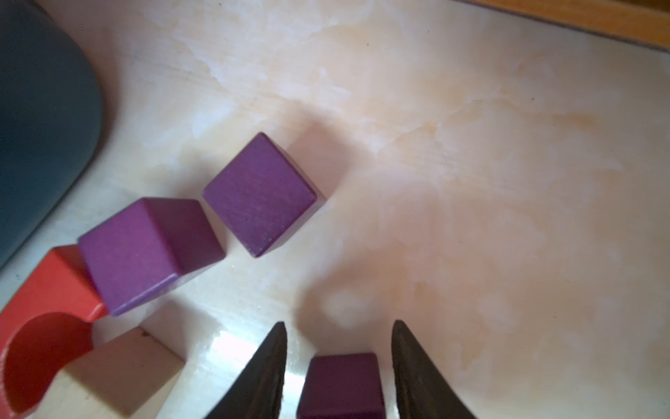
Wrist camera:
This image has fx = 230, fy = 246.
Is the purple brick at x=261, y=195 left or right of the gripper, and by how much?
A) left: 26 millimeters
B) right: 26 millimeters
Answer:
A
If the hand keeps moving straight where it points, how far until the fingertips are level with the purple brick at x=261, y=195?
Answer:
8 millimeters
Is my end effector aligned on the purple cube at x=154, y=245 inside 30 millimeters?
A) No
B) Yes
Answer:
A
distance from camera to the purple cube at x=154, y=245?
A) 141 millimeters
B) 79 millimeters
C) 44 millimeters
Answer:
B
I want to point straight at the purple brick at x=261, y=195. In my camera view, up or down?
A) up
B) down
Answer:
A
